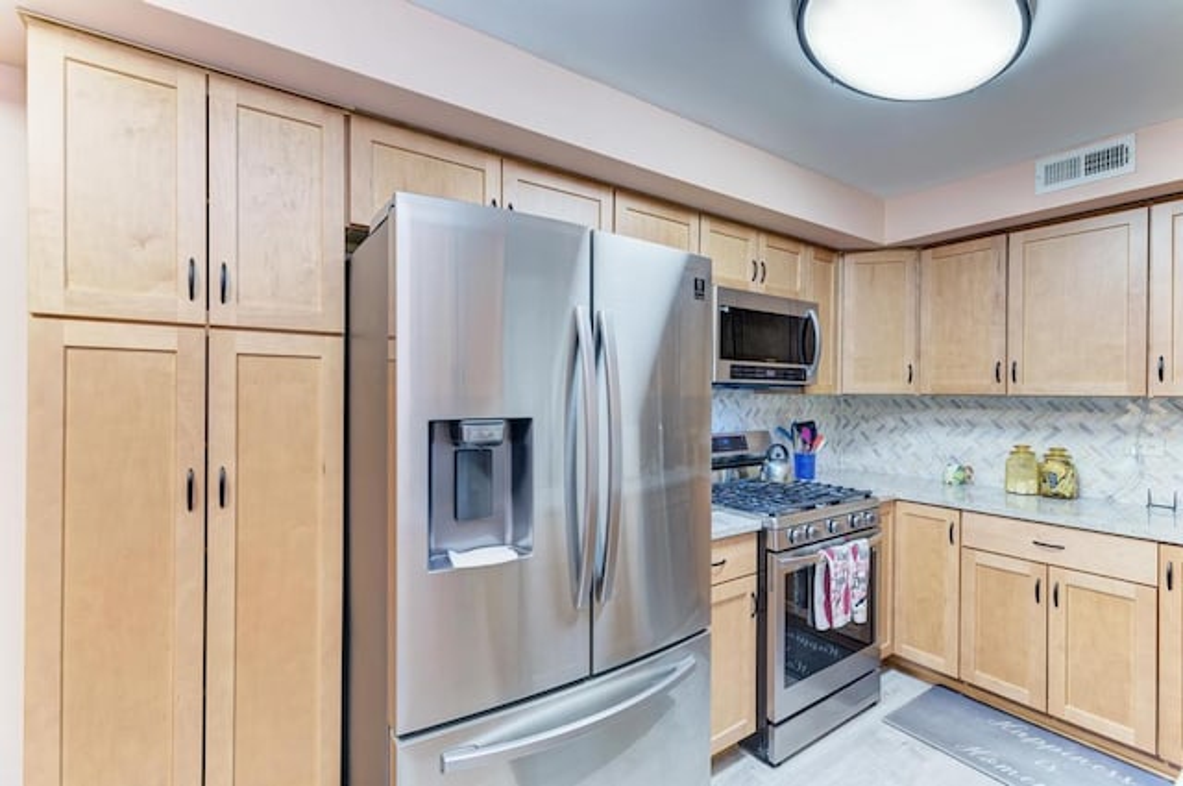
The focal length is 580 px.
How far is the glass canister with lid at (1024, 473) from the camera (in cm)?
289.5
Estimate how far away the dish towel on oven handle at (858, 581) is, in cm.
250.8
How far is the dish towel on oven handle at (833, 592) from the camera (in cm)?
237.5
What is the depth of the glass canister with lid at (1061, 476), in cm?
278.4
